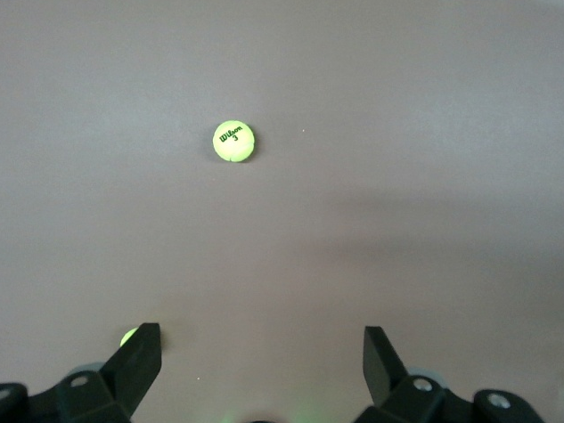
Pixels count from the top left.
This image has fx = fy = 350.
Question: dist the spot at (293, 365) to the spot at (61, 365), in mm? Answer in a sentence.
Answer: The estimated distance from the spot at (61, 365) to the spot at (293, 365) is 463 mm.

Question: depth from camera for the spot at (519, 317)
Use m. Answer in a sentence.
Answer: From the viewpoint of this photo, the spot at (519, 317) is 0.685 m away.

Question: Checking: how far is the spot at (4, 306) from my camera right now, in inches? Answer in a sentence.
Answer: Looking through the camera, the spot at (4, 306) is about 26.1 in away.

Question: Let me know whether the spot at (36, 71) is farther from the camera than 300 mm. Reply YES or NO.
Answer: YES

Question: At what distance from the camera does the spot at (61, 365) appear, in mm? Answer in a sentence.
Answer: The depth of the spot at (61, 365) is 684 mm.

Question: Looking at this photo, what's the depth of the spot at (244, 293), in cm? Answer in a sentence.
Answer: Along the camera's viewing axis, the spot at (244, 293) is 66.6 cm out.

